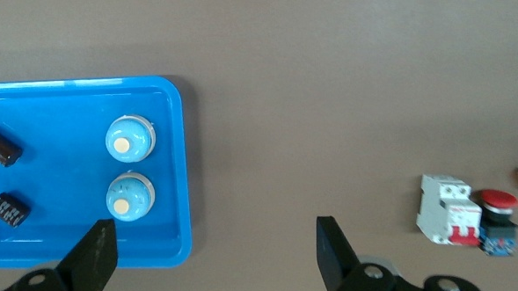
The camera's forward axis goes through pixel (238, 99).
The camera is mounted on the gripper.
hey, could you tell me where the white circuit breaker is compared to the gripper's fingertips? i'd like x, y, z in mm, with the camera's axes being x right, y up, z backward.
(256, -80, -229)
